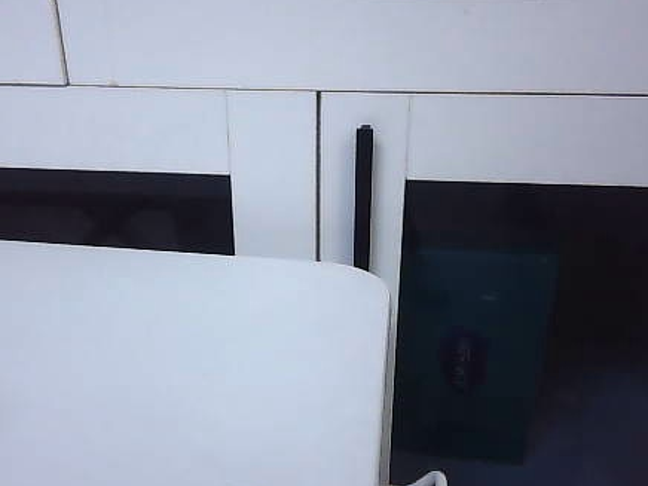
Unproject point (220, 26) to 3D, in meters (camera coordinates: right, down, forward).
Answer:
(-0.078, -0.164, 0.508)

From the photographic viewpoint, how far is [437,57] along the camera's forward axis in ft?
1.654

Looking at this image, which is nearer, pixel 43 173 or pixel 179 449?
pixel 179 449

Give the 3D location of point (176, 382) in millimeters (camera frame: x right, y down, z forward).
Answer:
(-81, 76, 367)

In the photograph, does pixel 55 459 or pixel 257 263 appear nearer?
pixel 55 459

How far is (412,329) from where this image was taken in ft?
1.978

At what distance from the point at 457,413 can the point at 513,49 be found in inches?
13.03

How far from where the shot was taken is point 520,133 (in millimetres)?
522

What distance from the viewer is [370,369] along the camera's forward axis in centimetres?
38.2

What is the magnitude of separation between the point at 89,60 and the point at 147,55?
0.047m

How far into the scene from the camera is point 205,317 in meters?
0.433

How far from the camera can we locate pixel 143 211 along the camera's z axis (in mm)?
579

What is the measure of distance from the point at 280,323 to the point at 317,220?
0.519 ft

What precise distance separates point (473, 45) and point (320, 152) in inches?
5.52

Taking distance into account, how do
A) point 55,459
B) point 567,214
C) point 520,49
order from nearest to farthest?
point 55,459 < point 520,49 < point 567,214

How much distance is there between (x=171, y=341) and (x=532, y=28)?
333 mm

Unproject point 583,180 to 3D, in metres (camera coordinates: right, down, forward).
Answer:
(0.202, -0.049, 0.533)

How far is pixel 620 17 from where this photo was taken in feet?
1.585

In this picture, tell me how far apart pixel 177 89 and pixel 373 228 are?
19.4cm

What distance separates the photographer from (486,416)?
0.635 metres

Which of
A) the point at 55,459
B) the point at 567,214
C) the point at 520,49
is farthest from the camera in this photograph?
the point at 567,214

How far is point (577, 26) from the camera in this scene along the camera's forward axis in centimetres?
48.8

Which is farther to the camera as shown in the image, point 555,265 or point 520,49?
point 555,265
